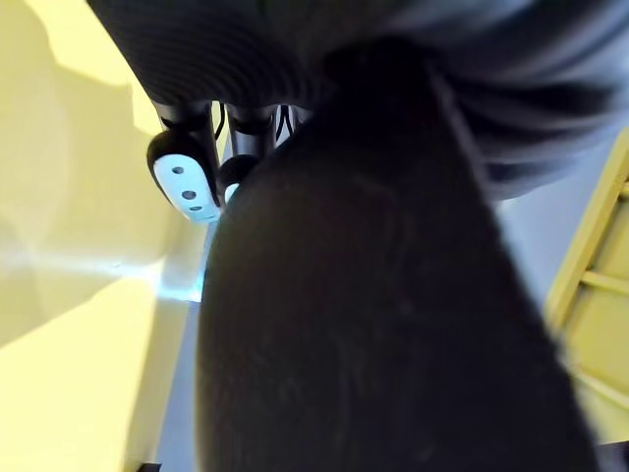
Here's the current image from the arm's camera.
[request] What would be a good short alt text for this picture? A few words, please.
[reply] Blurry dark shape against yellow surfaces
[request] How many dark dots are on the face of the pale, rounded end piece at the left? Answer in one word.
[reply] Three
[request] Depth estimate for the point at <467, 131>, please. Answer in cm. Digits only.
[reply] 6.5
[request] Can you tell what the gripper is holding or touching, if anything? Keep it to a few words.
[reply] Can't tell; dark shape blocks view
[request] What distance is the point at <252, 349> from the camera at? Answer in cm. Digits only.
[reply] 6.3
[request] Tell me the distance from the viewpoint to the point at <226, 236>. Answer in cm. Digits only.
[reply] 7.7
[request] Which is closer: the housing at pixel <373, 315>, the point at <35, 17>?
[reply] housing at pixel <373, 315>
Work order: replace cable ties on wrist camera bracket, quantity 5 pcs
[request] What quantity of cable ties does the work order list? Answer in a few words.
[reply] 5 pcs
